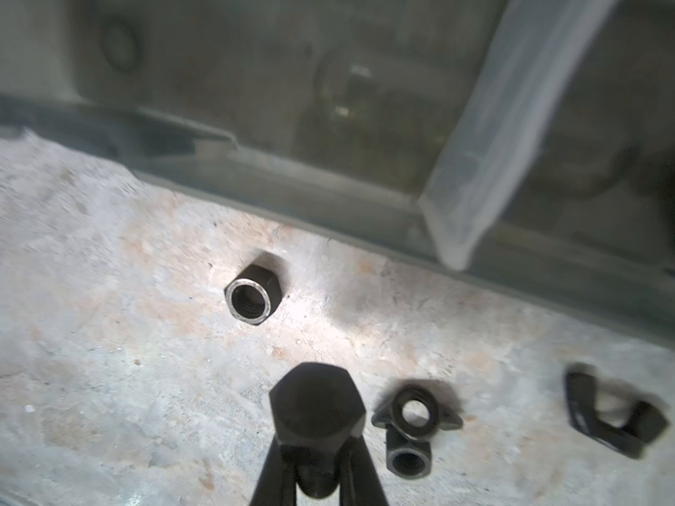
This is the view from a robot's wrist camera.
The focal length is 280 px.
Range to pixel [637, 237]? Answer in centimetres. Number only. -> 9.8
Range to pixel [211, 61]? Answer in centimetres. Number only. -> 9.9
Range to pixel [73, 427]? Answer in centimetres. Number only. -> 18.1
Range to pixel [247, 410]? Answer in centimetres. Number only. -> 15.0
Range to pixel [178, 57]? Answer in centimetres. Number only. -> 10.0
